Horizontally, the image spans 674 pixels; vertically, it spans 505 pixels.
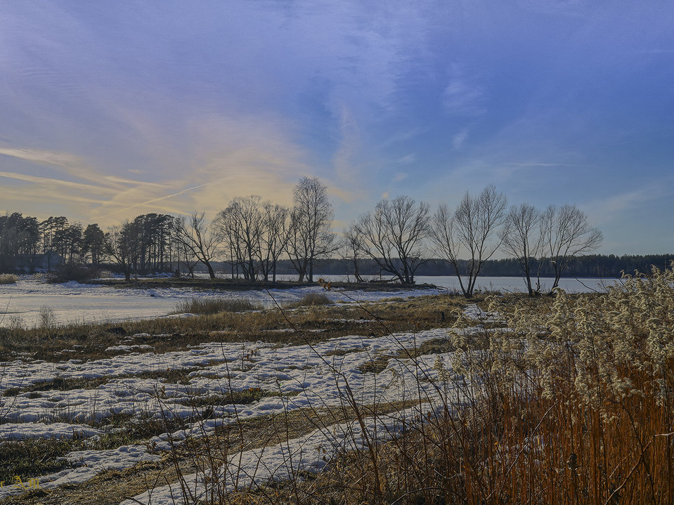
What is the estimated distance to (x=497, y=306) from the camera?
3.77m

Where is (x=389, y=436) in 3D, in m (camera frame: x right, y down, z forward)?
(0.63, 2.15, 4.67)

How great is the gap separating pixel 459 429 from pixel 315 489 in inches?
55.8

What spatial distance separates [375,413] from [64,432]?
5.18 metres

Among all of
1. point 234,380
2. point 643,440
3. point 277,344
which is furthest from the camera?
point 277,344

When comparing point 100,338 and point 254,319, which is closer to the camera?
point 100,338

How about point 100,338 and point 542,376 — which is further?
point 100,338

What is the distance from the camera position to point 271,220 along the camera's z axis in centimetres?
5417

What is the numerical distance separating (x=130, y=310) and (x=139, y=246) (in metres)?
48.4

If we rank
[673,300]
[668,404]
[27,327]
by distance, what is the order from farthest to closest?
[27,327]
[673,300]
[668,404]

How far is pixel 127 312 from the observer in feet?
78.6

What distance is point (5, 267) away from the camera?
220 feet

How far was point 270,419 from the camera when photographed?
19.9ft

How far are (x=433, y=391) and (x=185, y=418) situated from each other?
3933mm

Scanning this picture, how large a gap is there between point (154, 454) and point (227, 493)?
9.13ft

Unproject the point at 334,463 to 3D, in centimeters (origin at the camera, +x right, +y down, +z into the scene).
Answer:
(-1, 195, 375)

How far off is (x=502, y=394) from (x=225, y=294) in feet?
117

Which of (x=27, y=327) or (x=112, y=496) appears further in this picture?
(x=27, y=327)

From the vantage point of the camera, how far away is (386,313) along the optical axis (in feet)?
65.5

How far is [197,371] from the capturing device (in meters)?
9.49

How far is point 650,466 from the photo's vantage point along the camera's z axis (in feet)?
7.53

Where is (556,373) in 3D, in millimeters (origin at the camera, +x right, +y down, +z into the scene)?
(2143, 1178, 3765)

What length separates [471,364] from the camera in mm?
3313
